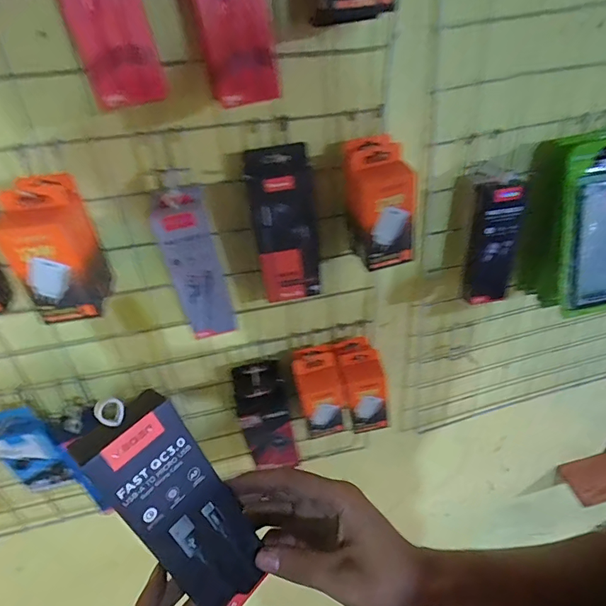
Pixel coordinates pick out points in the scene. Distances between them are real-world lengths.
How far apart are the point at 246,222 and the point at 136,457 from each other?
0.31 m

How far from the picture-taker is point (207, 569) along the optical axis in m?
0.26

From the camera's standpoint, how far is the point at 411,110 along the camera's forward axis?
0.53 m

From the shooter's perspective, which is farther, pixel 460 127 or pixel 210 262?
pixel 460 127

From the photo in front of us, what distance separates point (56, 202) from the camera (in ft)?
1.25

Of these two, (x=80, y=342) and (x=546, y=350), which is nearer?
(x=80, y=342)

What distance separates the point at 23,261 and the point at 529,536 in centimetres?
141.7

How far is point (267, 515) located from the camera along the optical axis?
1.054 ft

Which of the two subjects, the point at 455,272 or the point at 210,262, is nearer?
the point at 210,262

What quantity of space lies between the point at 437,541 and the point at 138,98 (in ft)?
3.85

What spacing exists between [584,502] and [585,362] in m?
0.41

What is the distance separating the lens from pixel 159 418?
0.764ft

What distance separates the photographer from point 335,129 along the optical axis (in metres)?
0.47

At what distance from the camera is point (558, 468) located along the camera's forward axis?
106.9cm

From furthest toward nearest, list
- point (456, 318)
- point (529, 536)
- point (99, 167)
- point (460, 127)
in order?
1. point (529, 536)
2. point (460, 127)
3. point (456, 318)
4. point (99, 167)

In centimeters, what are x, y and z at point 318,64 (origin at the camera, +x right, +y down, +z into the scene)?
(1.5, -22.9, 42.1)

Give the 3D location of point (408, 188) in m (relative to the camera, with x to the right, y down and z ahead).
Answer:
(0.105, -0.113, 0.434)

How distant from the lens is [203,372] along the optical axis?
2.015 feet

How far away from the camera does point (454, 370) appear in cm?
74.0

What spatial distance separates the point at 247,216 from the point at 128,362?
0.26 metres

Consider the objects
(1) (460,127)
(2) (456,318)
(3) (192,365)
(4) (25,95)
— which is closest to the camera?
(4) (25,95)

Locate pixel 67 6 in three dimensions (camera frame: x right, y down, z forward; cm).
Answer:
(-16.7, -21.0, 31.0)

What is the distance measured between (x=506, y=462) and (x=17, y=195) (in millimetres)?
1019
